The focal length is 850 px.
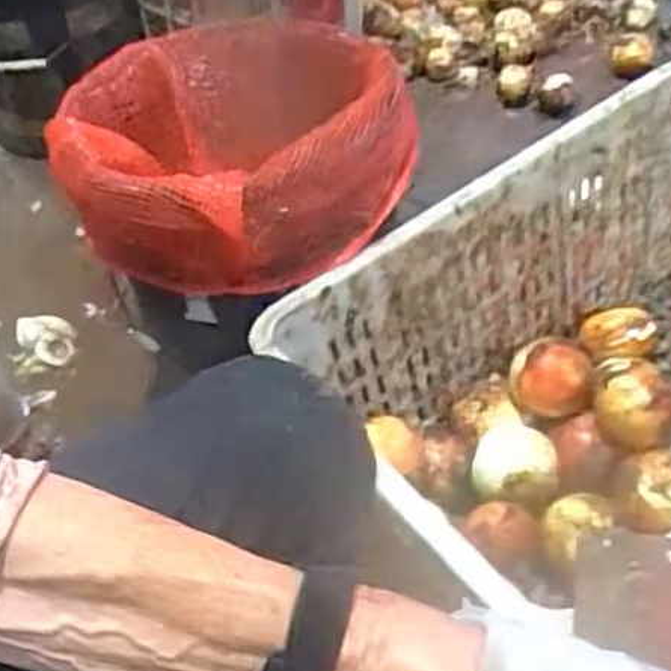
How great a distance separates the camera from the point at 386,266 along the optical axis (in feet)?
2.389

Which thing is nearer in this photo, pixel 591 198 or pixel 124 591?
pixel 124 591

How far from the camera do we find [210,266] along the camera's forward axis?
70.6cm

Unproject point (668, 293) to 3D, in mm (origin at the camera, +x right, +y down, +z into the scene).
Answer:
(375, -47, 975)

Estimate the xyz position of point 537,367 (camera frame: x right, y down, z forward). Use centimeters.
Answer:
(18.5, 2.9, 78.6)

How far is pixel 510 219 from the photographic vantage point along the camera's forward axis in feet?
2.602

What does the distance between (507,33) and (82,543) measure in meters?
1.508

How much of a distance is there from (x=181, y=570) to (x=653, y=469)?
0.553m

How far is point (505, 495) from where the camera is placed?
764mm

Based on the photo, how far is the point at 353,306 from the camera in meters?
0.730

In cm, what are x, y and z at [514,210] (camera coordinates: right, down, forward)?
(16.4, -11.4, 79.2)

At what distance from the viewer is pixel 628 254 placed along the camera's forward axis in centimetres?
92.9

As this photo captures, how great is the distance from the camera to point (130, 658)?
309 millimetres

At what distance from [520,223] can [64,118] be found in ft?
1.380

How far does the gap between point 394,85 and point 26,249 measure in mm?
855

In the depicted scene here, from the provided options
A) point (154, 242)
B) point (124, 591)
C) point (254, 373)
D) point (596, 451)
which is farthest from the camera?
point (596, 451)

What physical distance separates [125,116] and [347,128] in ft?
0.712

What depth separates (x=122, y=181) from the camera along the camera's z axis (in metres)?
0.670

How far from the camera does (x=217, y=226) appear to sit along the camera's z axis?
663 mm

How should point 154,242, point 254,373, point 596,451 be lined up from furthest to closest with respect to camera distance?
point 596,451
point 154,242
point 254,373

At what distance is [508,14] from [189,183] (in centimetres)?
119.8

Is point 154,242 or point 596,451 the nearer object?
point 154,242
